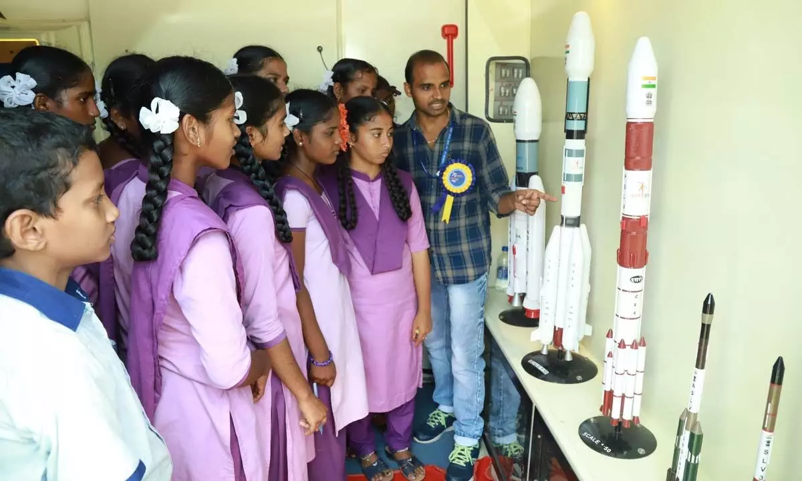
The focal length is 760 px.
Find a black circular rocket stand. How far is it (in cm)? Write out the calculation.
Location: (617, 438)
Edges: (579, 429), (656, 447)
Size in pixels = sqrt((656 - 579)^2 + (447 - 429)^2) = 79 px
Real size: about 19.7 cm
Distance from the camera = focal length * real size / size in pixels = 760 * 19.7 / 79 = 189.5 cm
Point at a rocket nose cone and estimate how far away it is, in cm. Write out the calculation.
Location: (580, 47)
Edges: (578, 79), (581, 12)
Size in pixels = sqrt((581 - 578)^2 + (79 - 12)^2) = 67 px
Real size: about 18.2 cm
Distance from the camera = focal length * real size / size in pixels = 760 * 18.2 / 67 = 206.4 cm
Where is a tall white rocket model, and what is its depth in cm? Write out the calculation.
Location: (571, 231)
Edges: (561, 356), (583, 12)
Size in pixels = sqrt((583 - 561)^2 + (356 - 12)^2) = 345 px
Real size: about 96.7 cm
Distance from the camera = focal length * real size / size in pixels = 760 * 96.7 / 345 = 213.0 cm
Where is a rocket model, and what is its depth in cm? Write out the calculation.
Location: (633, 245)
Edges: (617, 425), (642, 37)
Size in pixels = sqrt((642 - 617)^2 + (425 - 37)^2) = 389 px
Real size: about 94.9 cm
Distance from the camera = focal length * real size / size in pixels = 760 * 94.9 / 389 = 185.4 cm
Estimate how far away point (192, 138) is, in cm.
162.1
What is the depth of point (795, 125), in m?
1.505
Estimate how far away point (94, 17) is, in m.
2.875
